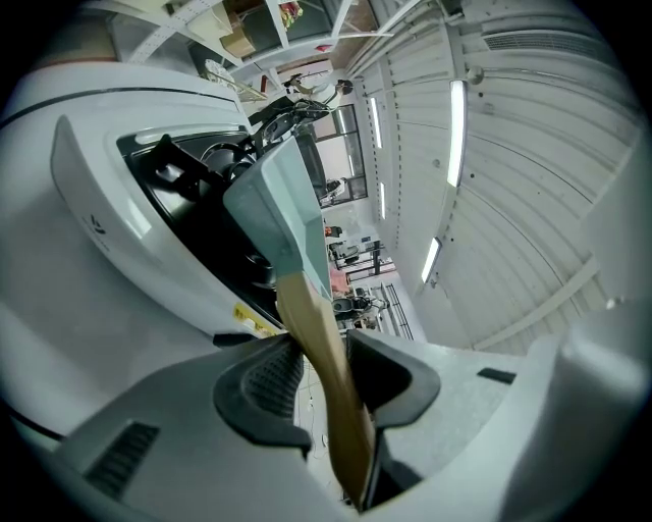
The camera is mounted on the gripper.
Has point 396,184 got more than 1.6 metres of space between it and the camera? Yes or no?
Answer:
yes
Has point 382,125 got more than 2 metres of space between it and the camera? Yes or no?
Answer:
yes
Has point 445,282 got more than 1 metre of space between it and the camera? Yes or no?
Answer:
yes
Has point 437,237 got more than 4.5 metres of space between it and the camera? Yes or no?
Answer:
no
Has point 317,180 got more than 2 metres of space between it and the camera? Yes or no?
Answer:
no
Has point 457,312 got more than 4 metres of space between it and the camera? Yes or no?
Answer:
no
